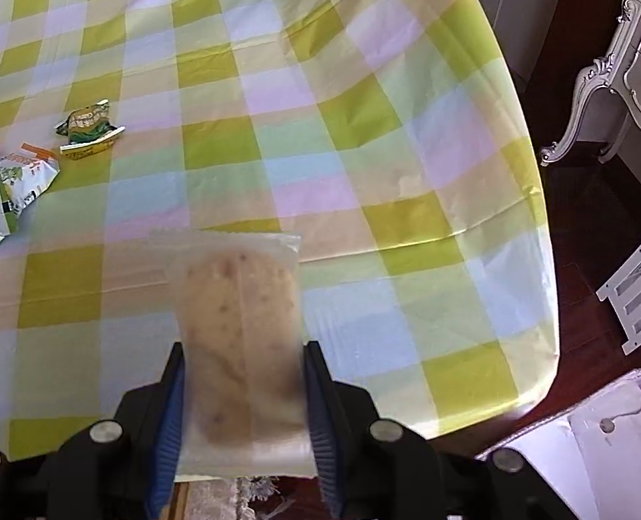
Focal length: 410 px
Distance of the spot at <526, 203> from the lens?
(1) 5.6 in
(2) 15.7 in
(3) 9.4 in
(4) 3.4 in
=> (3)
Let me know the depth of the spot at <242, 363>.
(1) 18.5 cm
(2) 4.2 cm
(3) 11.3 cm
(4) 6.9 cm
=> (3)
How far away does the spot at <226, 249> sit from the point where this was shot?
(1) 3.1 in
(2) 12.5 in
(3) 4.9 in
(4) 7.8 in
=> (3)
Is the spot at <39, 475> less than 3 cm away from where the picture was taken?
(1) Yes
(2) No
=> (2)
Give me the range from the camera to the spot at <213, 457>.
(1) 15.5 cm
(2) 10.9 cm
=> (2)
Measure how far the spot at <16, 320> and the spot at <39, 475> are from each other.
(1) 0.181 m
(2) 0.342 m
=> (1)
